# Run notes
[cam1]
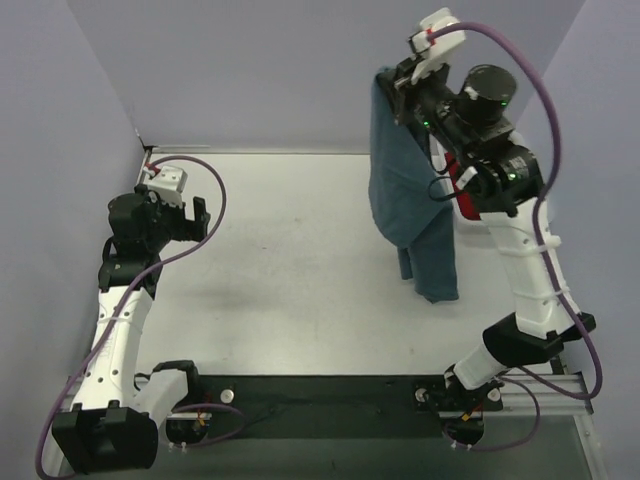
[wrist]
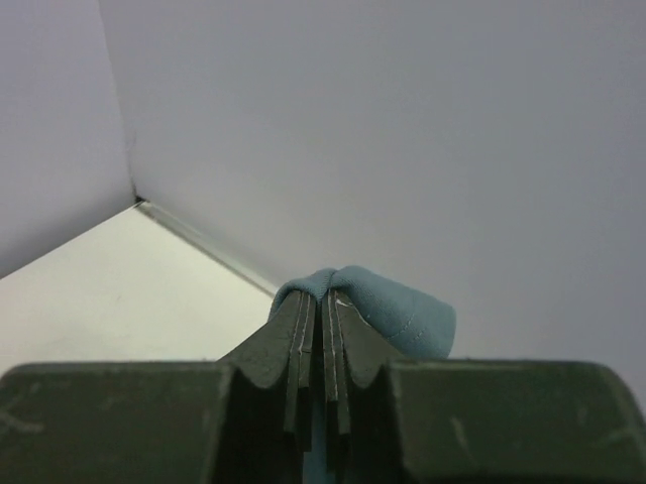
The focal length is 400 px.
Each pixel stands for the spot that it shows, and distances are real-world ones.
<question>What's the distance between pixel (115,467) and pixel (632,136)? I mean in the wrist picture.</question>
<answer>Approximately 51 cm</answer>
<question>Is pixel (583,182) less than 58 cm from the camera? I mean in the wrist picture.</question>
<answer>Yep</answer>
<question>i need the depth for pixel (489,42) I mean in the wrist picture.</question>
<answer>Approximately 42 cm</answer>
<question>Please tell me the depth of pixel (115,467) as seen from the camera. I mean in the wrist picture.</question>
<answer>Approximately 3 cm</answer>
